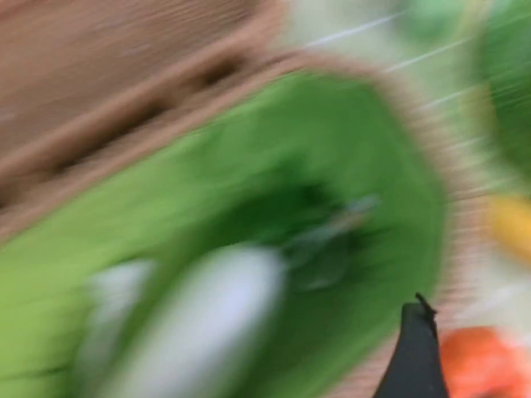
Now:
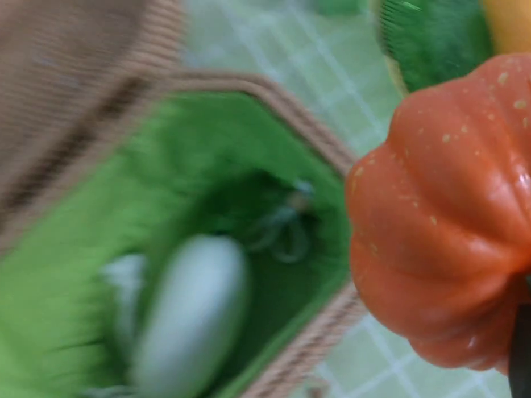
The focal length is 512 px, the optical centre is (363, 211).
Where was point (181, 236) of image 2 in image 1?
[201, 247]
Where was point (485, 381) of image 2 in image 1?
out of view
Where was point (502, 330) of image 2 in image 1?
moved
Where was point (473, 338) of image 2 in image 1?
moved
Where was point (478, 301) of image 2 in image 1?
moved
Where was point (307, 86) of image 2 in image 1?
hidden
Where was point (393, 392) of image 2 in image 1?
out of view
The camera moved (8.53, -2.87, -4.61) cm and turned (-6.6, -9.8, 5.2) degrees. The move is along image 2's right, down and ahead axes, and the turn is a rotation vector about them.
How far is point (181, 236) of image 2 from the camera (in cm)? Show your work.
In image 1: (201, 247)
Lens distortion: small
Without the rotation = (201, 247) rotated by (6.6, 9.8, -5.2) degrees = (295, 198)
Disparity in x = 295 - 181 = 114 px
Pixels from centre = 295 - 363 = -68 px
Depth = (focal length × move right - pixels from centre × move ahead) / disparity = (512 × 8.53 - (-68) × (-4.61)) / 114 = (4367.36 - 313.48) / 114 = 4053.88 / 114 = 35.6 cm
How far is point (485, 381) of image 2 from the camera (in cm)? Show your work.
In image 1: out of view, so can't triangulate
Estimated depth ≈ 39.1 cm
